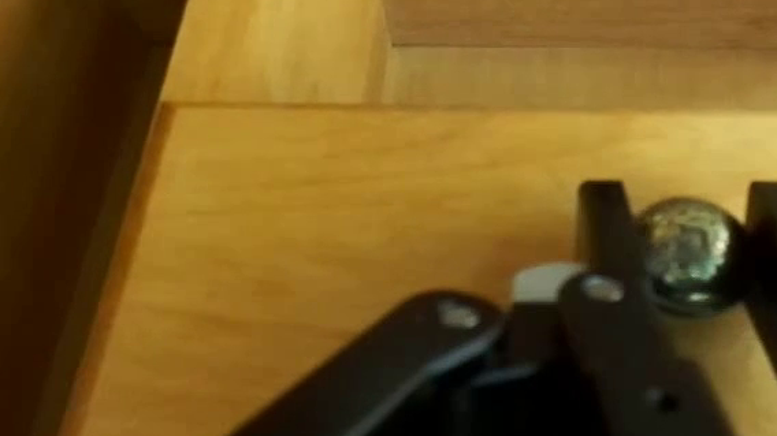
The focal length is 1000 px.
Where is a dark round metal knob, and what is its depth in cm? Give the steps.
Pixel: (695, 238)
Edges: (690, 198), (690, 315)
Size in pixels = 315 - 198 = 117 px
Actual size: about 1.9 cm
Distance = focal length * actual size / size in pixels = 1000 * 1.9 / 117 = 16.2 cm
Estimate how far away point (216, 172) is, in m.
0.19
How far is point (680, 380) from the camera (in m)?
0.10
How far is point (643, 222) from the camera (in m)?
0.17
